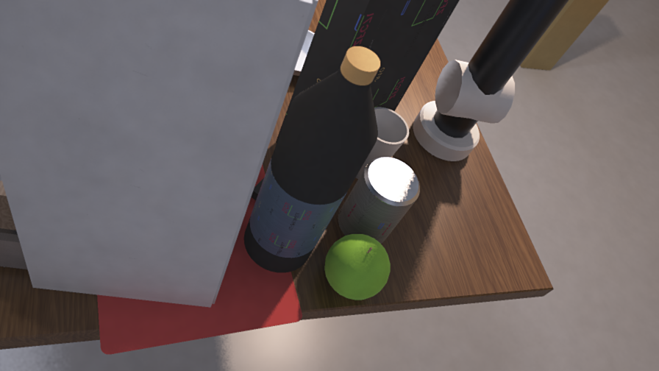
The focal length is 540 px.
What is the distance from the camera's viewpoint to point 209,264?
1.726 ft

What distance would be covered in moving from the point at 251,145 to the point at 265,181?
0.193 meters

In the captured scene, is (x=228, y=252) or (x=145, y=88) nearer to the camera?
(x=145, y=88)

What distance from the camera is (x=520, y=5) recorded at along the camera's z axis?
679mm

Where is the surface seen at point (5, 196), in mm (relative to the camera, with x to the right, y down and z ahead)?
(-275, 9, 456)

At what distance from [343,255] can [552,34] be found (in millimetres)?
2404

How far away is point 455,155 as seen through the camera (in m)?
0.854

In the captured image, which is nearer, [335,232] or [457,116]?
[335,232]

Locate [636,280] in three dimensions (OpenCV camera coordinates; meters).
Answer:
(1.224, 0.377, 2.142)

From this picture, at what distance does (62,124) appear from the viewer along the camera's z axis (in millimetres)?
363

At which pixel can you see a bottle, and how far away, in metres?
[314, 163], 0.491 metres

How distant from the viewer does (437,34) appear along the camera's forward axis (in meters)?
0.743

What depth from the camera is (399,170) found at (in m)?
0.669

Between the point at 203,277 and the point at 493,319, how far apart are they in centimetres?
148.8

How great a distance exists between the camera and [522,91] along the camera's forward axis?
8.723 feet

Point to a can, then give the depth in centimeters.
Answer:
(379, 199), 63.7 centimeters

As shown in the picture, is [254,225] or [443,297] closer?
[254,225]

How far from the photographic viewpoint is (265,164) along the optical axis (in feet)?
2.462

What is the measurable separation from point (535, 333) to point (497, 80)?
1.352m
